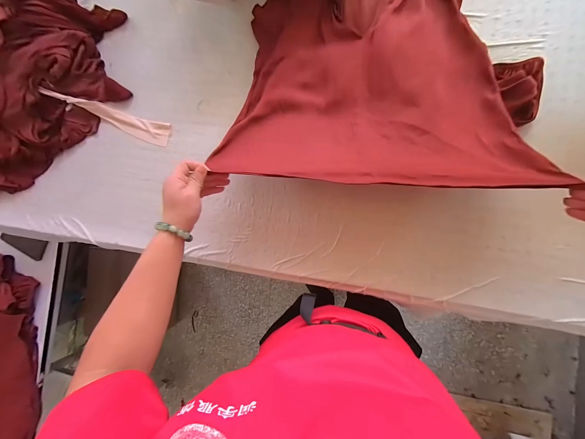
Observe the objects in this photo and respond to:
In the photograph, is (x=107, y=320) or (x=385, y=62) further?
(x=385, y=62)

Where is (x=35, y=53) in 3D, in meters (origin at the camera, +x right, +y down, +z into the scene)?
(-0.600, -0.387, 0.587)

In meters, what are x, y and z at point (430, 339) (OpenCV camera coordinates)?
(0.732, 0.636, 1.336)

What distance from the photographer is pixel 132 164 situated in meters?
0.65

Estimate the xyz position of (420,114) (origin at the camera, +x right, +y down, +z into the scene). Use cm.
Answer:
(23.9, -19.5, 46.9)

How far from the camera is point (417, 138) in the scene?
0.45 metres

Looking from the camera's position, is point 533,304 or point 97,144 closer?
point 533,304

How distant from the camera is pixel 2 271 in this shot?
81.3cm

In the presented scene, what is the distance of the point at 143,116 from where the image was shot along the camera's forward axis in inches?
24.78

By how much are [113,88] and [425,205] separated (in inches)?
31.54

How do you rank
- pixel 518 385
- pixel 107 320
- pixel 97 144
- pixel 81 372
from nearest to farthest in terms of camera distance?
pixel 81 372
pixel 107 320
pixel 97 144
pixel 518 385

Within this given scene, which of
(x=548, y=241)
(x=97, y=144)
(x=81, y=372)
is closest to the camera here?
(x=81, y=372)

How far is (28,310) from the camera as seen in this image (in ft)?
2.63

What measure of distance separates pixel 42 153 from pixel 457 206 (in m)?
1.02

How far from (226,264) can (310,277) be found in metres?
0.20

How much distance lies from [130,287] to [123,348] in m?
0.08

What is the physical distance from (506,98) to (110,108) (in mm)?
880

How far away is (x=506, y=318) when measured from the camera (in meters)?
0.49

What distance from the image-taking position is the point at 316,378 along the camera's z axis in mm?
255

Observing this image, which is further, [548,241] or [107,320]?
[548,241]

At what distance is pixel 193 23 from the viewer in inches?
24.14

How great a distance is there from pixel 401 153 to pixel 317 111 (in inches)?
7.76

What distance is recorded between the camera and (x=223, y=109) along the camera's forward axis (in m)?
0.59
